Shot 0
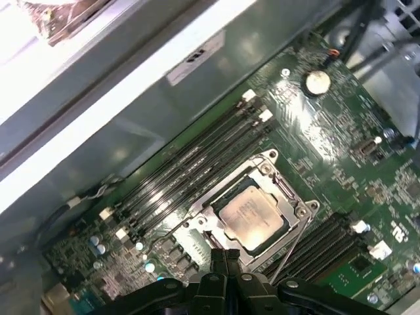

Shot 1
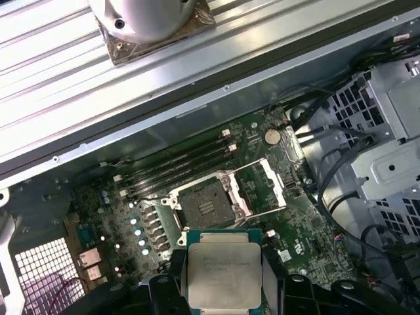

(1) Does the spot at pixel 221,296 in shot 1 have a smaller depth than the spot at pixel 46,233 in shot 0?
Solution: yes
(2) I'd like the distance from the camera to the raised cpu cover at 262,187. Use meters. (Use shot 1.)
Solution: 0.334
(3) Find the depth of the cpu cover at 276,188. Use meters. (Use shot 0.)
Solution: 0.214
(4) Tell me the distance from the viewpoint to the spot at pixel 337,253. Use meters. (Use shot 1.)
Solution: 0.326
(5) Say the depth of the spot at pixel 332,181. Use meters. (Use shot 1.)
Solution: 0.347
